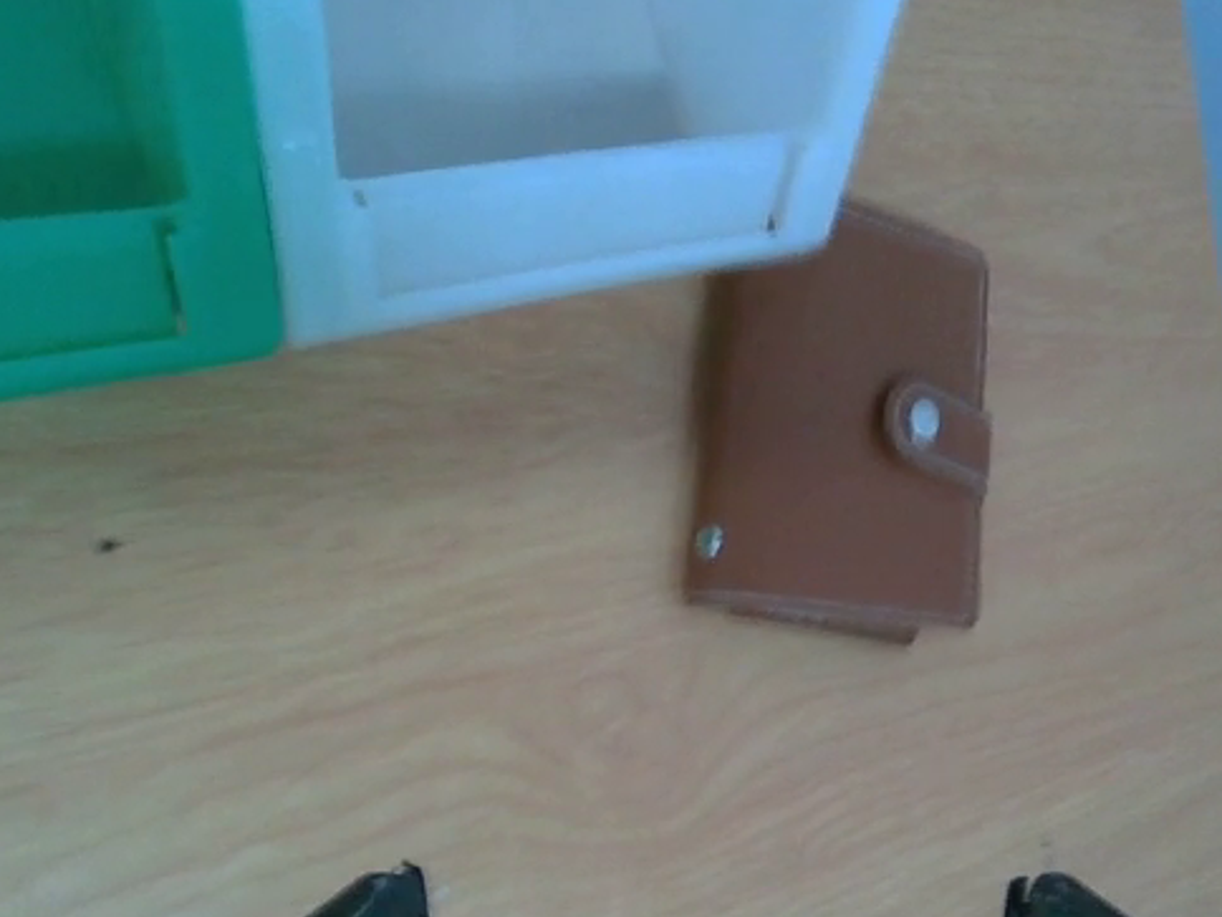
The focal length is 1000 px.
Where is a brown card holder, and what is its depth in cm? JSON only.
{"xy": [844, 420], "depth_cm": 24.6}
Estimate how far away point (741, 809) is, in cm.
24.6
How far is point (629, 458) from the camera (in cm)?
23.6
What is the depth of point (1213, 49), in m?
0.370
